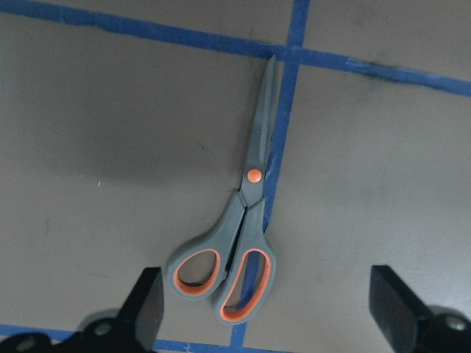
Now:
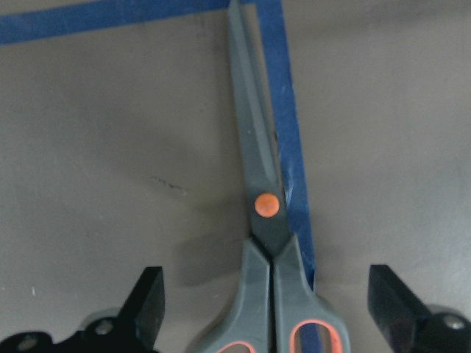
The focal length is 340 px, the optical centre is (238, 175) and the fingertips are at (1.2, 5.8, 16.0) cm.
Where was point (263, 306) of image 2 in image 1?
[233, 233]
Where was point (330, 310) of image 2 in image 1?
[270, 248]
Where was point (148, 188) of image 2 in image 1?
[189, 144]
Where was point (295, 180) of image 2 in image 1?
[274, 167]
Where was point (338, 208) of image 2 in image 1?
[294, 191]
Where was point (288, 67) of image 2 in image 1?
[291, 102]
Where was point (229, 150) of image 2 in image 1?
[243, 138]
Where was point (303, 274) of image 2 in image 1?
[261, 222]
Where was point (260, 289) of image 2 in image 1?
[234, 223]
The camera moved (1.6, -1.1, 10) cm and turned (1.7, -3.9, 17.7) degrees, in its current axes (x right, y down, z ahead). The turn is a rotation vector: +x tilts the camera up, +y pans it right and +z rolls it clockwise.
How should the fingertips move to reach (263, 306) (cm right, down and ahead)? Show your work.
Same point in image 1: (233, 233)
Lens distortion: small
Corrected for the turn = (233, 233) rotated by (-1.7, 3.9, -17.7) degrees = (275, 239)
Disparity in y = 239 - 306 = -67 px
Pixels from centre = 239 - 175 = 64 px
Depth = (focal length × move down - pixels from centre × move ahead) / disparity = (340 × (-1.1) - 64 × 10) / (-67) = (-374 - 640) / (-67) = -1014 / (-67) = 15.1 cm
Right of the camera = (x - centre x) × depth / focal length = (263 - 238) × 15.1 / 340 = 1.1 cm
Down from the camera = (y - centre y) × depth / focal length = (306 - 175) × 15.1 / 340 = 5.8 cm
Offset = (right, down, depth) - fingertips = (1.1, 5.8, 15.1) - (1.2, 5.8, 16.0) = (-0.1, 0.0, -0.9) cm
Would closing now pinch that exact spot? yes
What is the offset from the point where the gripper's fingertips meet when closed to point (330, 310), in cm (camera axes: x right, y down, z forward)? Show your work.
Same point in image 1: (270, 248)
Lens distortion: small
Corrected for the turn = (270, 248) rotated by (-1.7, 3.9, -17.7) degrees = (316, 242)
Disparity in y = 242 - 310 = -68 px
Pixels from centre = 242 - 175 = 67 px
Depth = (focal length × move down - pixels from centre × move ahead) / disparity = (340 × (-1.1) - 67 × 10) / (-68) = (-374 - 670) / (-68) = -1044 / (-68) = 15.4 cm
Right of the camera = (x - centre x) × depth / focal length = (330 - 238) × 15.4 / 340 = 4.2 cm
Down from the camera = (y - centre y) × depth / focal length = (310 - 175) × 15.4 / 340 = 6.1 cm
Offset = (right, down, depth) - fingertips = (4.2, 6.1, 15.4) - (1.2, 5.8, 16.0) = (3.0, 0.3, -0.6) cm
Would closing now pinch that exact spot? maybe
